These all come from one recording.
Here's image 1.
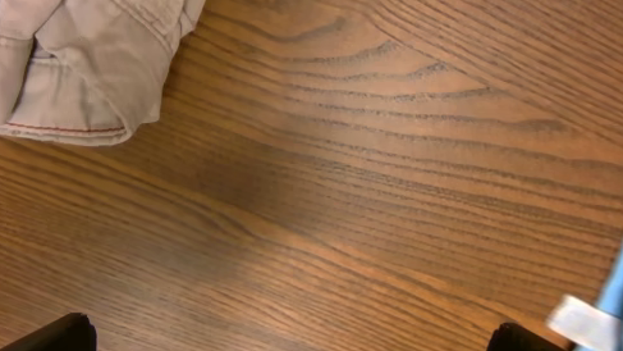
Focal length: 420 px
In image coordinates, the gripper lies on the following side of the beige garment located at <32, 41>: right.
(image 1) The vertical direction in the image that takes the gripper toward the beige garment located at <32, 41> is up.
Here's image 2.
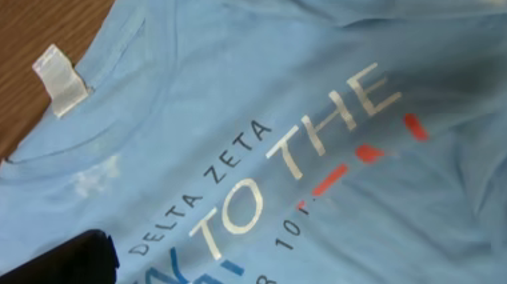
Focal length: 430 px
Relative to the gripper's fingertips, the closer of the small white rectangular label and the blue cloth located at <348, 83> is the blue cloth.
